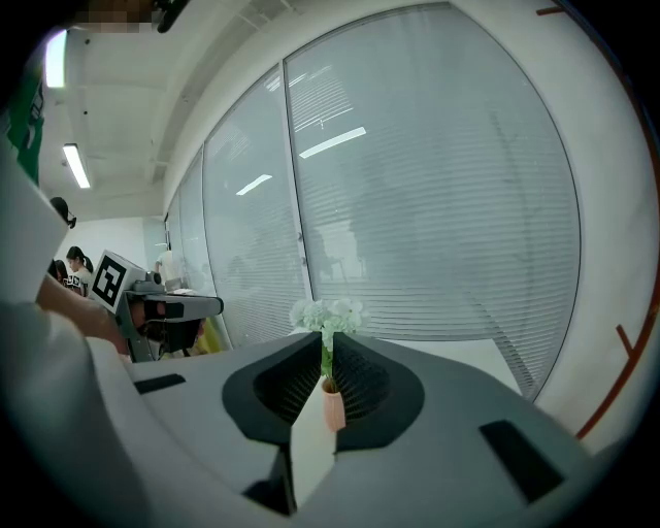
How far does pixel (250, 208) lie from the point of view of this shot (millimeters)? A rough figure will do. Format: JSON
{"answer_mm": 811}

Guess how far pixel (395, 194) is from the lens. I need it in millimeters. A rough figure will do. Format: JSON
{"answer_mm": 470}

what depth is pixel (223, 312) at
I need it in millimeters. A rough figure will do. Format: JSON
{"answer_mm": 1238}

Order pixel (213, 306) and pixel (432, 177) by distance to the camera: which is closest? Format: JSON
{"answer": "pixel (213, 306)"}

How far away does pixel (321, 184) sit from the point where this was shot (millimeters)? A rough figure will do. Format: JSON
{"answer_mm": 591}

